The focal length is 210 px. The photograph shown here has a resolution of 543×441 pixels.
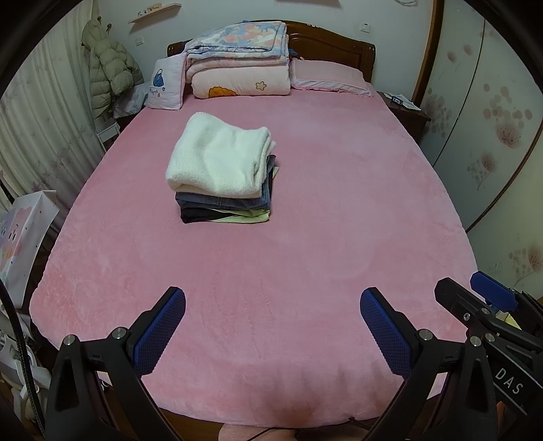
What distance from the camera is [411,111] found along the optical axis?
4.275 feet

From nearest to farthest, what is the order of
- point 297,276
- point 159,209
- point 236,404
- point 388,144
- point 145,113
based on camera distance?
point 236,404 → point 297,276 → point 159,209 → point 388,144 → point 145,113

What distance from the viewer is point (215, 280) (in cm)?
50.4

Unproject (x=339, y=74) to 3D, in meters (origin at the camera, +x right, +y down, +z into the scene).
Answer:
(0.529, -1.184, 1.213)

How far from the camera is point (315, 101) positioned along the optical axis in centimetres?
110.8

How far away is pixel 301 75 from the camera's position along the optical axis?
1.221 meters

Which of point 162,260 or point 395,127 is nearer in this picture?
point 162,260

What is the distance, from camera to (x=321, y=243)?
566 mm

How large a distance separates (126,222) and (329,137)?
0.906m

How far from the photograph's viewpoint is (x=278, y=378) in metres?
0.373

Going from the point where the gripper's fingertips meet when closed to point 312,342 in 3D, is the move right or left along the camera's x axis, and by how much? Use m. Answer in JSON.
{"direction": "right", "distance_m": 0.094}

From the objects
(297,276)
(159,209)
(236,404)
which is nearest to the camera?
(236,404)

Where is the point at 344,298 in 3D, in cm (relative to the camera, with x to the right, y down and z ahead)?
(18.3, 17.2, 47.7)

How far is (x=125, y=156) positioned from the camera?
0.817 m

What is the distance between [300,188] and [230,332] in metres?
0.490

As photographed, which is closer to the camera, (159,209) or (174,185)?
(174,185)

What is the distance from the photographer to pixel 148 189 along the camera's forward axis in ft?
2.240

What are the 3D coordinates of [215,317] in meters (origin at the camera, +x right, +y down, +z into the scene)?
(-0.130, 0.209, 0.450)

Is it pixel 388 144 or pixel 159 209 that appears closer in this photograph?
pixel 159 209

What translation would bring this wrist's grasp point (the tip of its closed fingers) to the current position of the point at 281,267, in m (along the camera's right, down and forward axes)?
(0.029, 0.064, 0.395)

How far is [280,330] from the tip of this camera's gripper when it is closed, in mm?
363

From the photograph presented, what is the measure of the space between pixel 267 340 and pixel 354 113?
123.6cm

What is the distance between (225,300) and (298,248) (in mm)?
233

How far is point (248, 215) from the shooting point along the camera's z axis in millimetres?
607

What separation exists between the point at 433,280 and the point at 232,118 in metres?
1.125

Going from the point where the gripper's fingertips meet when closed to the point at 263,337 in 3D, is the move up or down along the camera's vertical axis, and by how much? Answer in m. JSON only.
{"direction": "down", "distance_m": 0.209}

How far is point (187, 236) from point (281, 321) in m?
0.351
